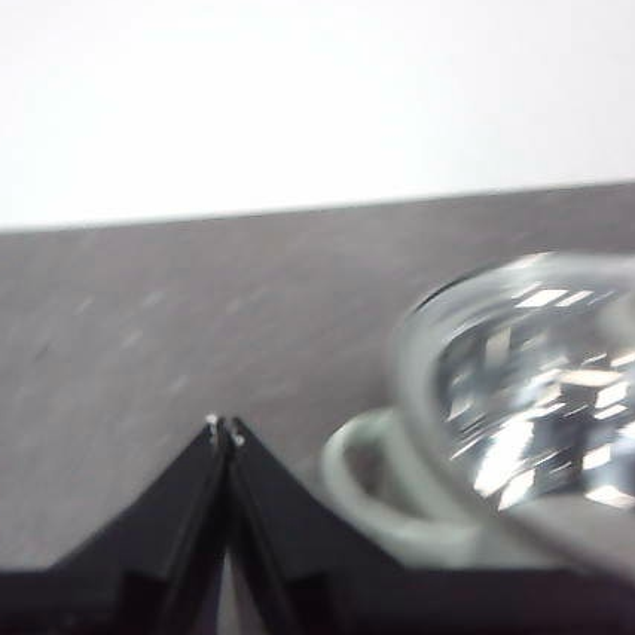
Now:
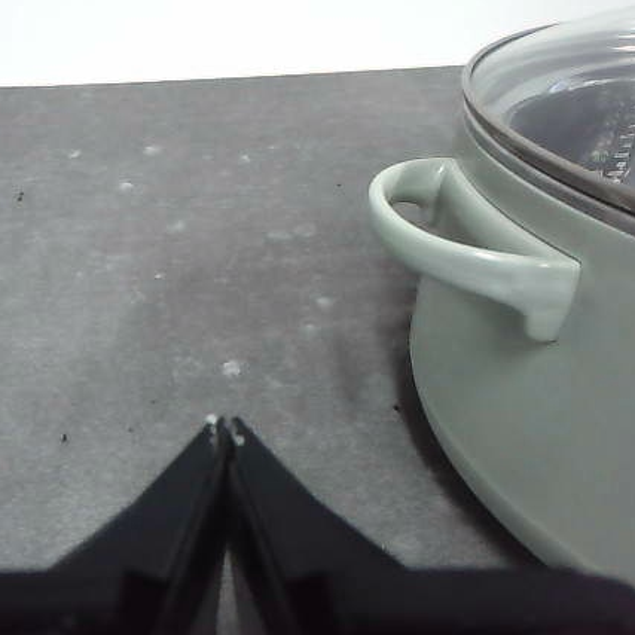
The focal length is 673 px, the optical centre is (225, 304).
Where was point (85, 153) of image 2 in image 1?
[94, 303]
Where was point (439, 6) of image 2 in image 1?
[400, 147]
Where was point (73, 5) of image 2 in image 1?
[78, 159]
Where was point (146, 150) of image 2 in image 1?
[148, 299]
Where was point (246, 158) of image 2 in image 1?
[235, 306]
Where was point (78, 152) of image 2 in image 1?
[87, 302]
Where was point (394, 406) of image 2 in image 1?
hidden
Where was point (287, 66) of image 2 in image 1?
[269, 200]
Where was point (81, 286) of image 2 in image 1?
[99, 451]
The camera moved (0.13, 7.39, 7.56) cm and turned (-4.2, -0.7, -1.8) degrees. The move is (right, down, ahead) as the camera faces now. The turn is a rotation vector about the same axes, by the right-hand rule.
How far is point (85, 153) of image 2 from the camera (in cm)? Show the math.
Match in image 1: (94, 303)
Lens distortion: small
With the camera's turn undone = (94, 303) rotated by (4.2, 0.7, 1.8) degrees = (103, 250)
Shift in y = 250 - 153 = 97 px
Pixels from centre = 250 - 304 = -54 px
Depth = (focal length · move down - pixels from centre · move ahead) / shift = (673 · 7.39 - (-54) · 7.56) / 97 = (4973.47 - (-408.24)) / 97 = 5381.71 / 97 = 55.5 cm
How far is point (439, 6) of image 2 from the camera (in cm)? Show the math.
Match in image 1: (400, 147)
Lens distortion: small
With the camera's turn undone = (400, 147) rotated by (4.2, 0.7, 1.8) degrees = (418, 99)
Shift in y = 99 - 6 = 93 px
Pixels from centre = 99 - 304 = -205 px
Depth = (focal length · move down - pixels from centre · move ahead) / shift = (673 · 7.39 - (-205) · 7.56) / 93 = (4973.47 - (-1549.8)) / 93 = 6523.27 / 93 = 70.1 cm
